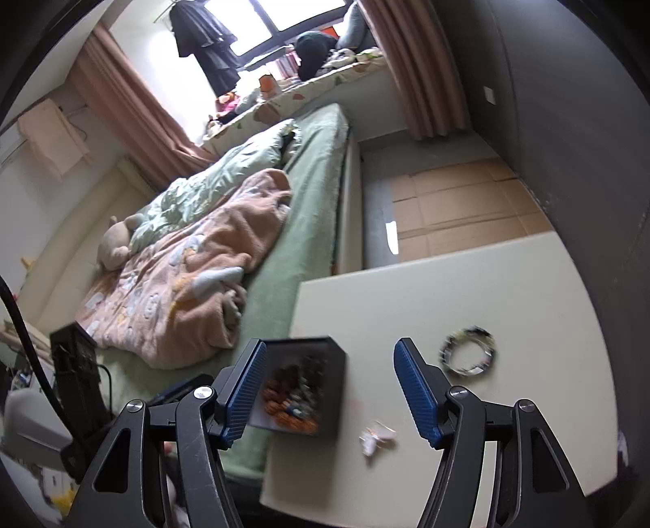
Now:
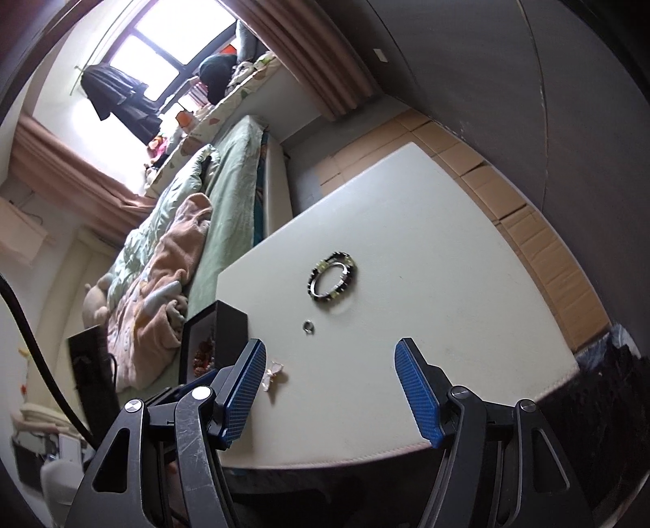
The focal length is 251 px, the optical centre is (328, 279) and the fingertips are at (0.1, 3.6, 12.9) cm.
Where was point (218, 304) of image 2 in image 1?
[330, 340]
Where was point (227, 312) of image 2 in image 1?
[334, 352]
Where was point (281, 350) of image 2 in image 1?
[391, 412]
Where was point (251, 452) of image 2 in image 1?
[324, 507]
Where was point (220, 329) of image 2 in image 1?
[327, 374]
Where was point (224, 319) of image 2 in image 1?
[331, 360]
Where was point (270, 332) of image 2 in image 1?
[379, 387]
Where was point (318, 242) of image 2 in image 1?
[447, 301]
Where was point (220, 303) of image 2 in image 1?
[331, 340]
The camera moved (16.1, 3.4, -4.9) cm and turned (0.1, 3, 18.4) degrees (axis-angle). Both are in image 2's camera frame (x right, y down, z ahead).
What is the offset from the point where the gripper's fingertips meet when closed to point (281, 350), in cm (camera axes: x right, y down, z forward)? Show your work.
Match in image 1: (391, 412)
Lens distortion: too large to triangulate
Estimated depth: about 29.7 cm
Right of the camera: about -5.8 cm
Down from the camera: about 8.8 cm
From the fingertips = (right, down, depth) - fingertips = (-5.8, 8.8, 29.7) - (0.1, 3.6, 12.9) = (-5.9, 5.2, 16.8) cm
Would closing now pinch that exact spot? no
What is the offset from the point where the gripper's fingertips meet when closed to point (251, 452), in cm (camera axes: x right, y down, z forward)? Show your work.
Match in image 1: (324, 507)
Lens distortion: too large to triangulate
Estimated depth: about 24.6 cm
Right of the camera: about -9.6 cm
Down from the camera: about 21.5 cm
From the fingertips = (right, down, depth) - fingertips = (-9.6, 21.5, 24.6) - (0.1, 3.6, 12.9) = (-9.7, 17.9, 11.7) cm
Would closing now pinch that exact spot? no
